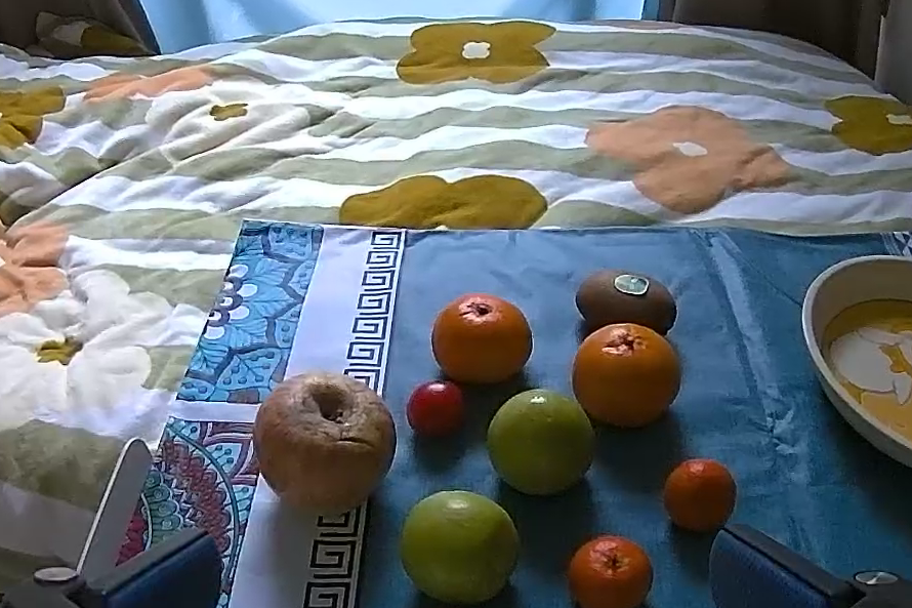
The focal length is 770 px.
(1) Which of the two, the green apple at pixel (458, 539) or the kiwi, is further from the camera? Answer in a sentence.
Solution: For the green apple at pixel (458, 539) versus the kiwi, the deeper object is the kiwi.
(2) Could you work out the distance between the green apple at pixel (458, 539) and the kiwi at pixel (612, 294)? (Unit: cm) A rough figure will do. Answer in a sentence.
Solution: The Euclidean distance from the green apple at pixel (458, 539) to the kiwi at pixel (612, 294) measures 20 centimeters.
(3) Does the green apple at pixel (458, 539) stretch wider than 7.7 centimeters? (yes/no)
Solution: no
